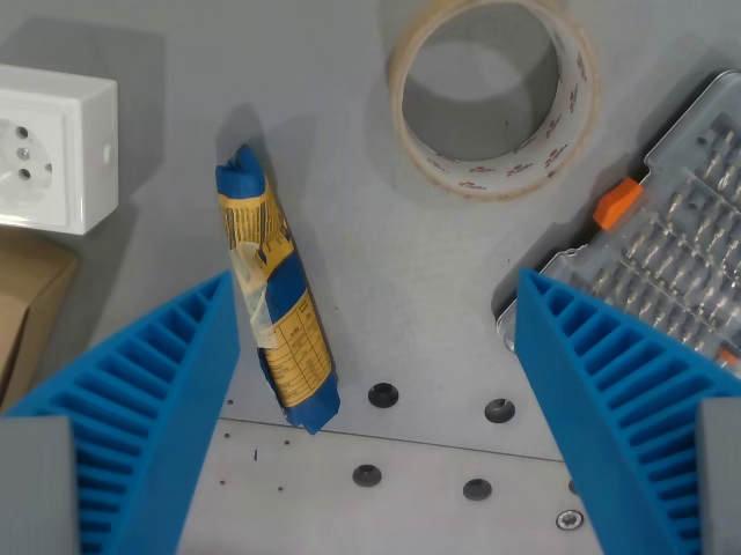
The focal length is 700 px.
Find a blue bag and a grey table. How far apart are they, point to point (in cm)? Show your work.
Blue bag: pixel (276, 303), depth ≈ 34.9 cm
Grey table: pixel (382, 254), depth ≈ 37.3 cm
Offset across the image ≈ 5.9 cm
Depth offset = 37.3 − 34.9 = 2.4 cm
Total distance = √(offset across the image² + depth offset²) = √(5.9² + 2.4²) = 6.4 cm
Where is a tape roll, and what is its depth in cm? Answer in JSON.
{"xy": [496, 98], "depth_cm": 33.9}
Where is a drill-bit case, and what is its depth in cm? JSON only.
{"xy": [660, 254], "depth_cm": 35.6}
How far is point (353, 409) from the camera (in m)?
0.42
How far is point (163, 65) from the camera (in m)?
0.33
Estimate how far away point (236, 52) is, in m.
0.33
